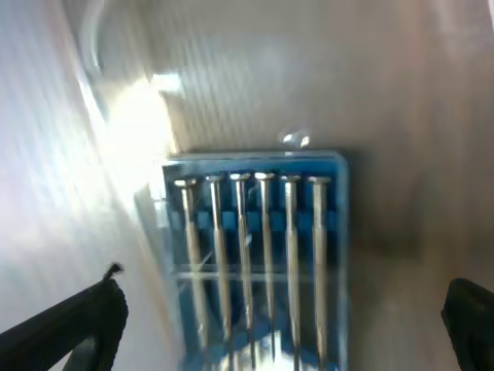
Distance from the claw tips to the shiny metal bar located at (290, 179) is estimated at 50mm.
To land the fingertips on the blue drill-bit case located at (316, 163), translate the gripper 13mm to the right, 25mm up and 49mm forward.
